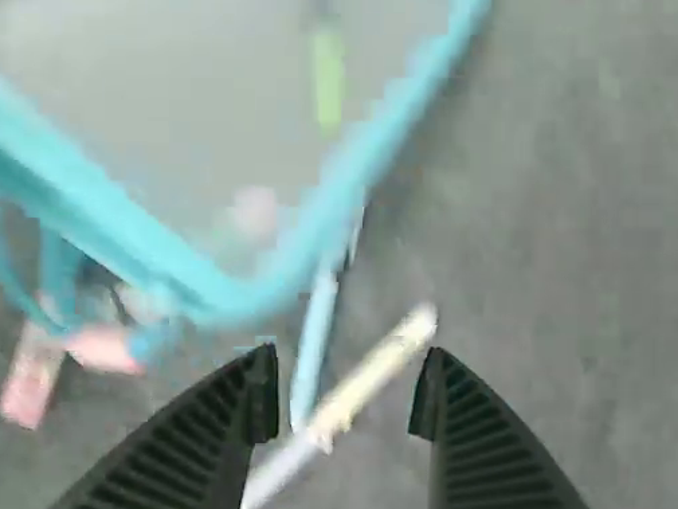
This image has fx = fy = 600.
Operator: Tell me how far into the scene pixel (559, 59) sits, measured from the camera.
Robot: The camera is 29.5 centimeters from pixel (559, 59).
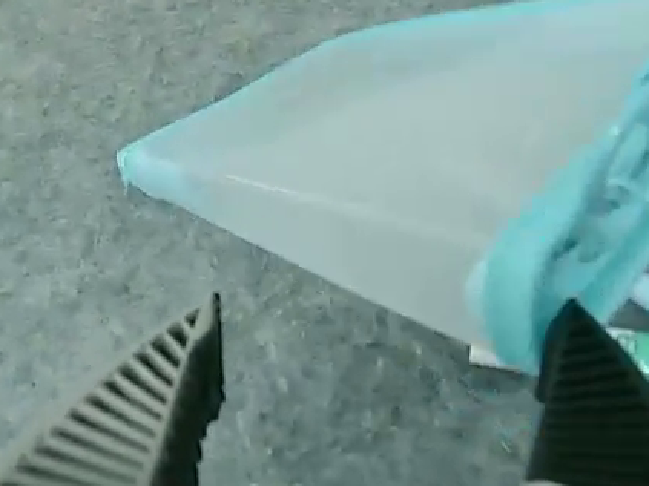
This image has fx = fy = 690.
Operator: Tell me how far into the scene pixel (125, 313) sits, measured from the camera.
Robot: The camera is 27.7 centimeters from pixel (125, 313).
